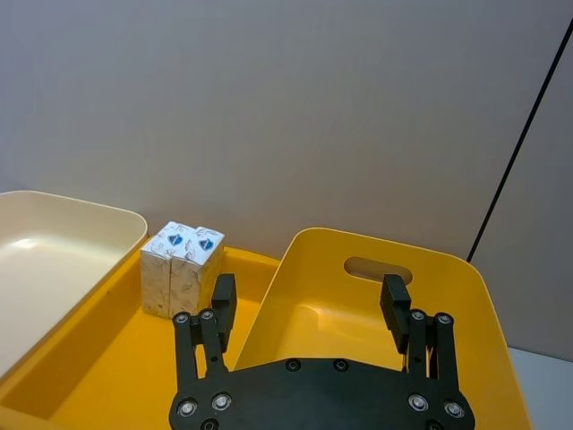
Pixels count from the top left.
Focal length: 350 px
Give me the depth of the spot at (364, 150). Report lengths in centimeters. 35.6 cm.
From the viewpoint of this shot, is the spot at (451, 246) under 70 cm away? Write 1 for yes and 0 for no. 1
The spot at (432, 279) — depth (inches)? The spot at (432, 279) sits about 15.9 in away.
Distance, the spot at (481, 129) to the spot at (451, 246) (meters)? That's roughly 0.133 m.
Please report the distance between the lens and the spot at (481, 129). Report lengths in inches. I'd estimate 12.6 in.
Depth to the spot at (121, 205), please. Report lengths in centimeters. Somewhere near 47.5 cm.
